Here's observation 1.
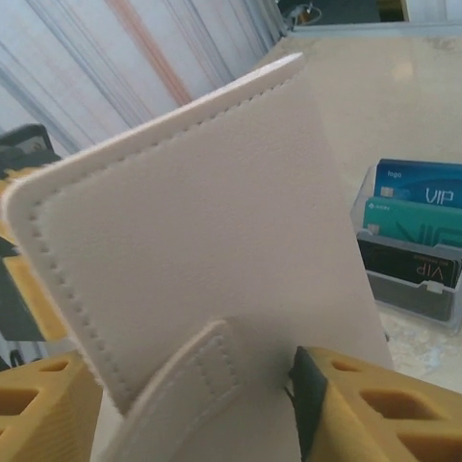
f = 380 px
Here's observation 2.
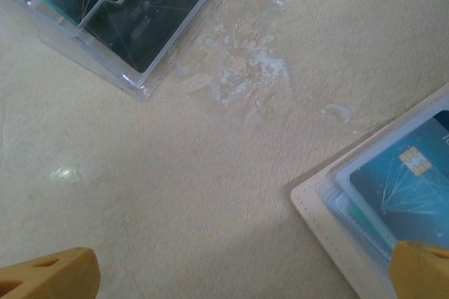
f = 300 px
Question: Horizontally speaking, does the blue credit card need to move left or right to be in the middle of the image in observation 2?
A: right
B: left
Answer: B

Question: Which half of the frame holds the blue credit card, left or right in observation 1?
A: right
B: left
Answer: A

